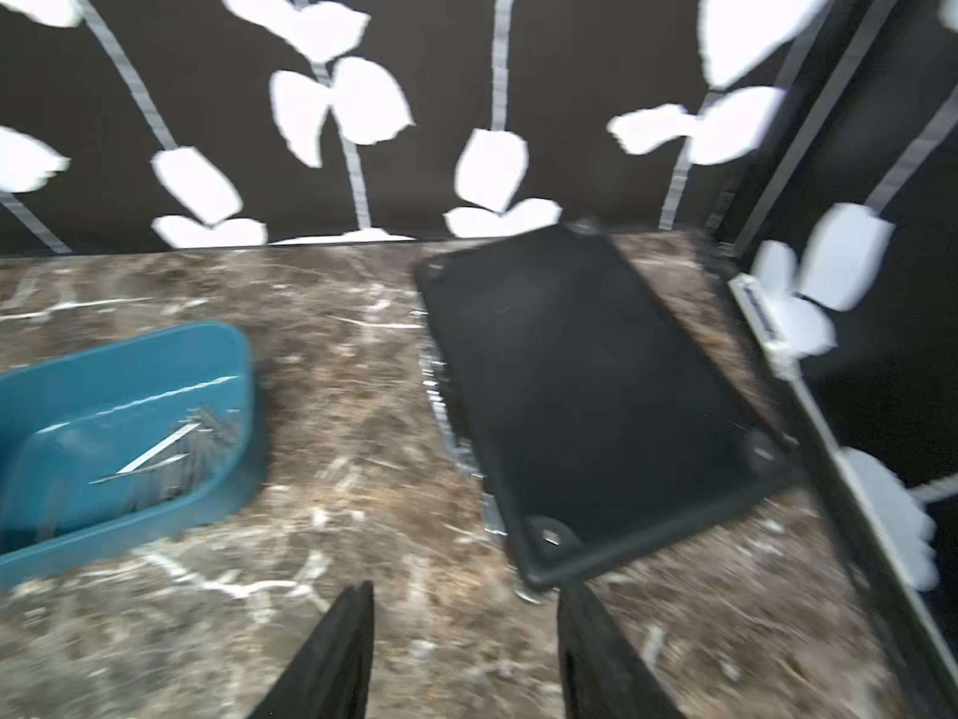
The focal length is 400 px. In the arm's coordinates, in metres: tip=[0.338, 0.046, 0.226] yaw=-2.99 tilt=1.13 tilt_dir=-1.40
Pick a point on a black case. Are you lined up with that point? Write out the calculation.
Black case: at (587, 399)
Spot straight below the gripper: (480, 669)
Error right in the picture: about 0.087 m
Error up in the picture: about 0.154 m
Picture right, in the arm's axes = (cos(yaw), sin(yaw)) = (cos(-2.99), sin(-2.99)) = (-0.989, -0.151)
Picture up, in the arm's axes = (-sin(yaw), cos(yaw)) = (0.151, -0.989)
Move = error right * picture right + error up * picture up = 0.087 * (-0.989, -0.151) + 0.154 * (0.151, -0.989) = (-0.063, -0.165) m
Target = tip + move = (0.338, 0.046) + (-0.063, -0.165) = (0.275, -0.119) m
Length of the move = sqrt((-0.063)^2 + (-0.165)^2) = 0.177 m
Lined up (within 0.02 m)? 0.177 >= 0.02, so no
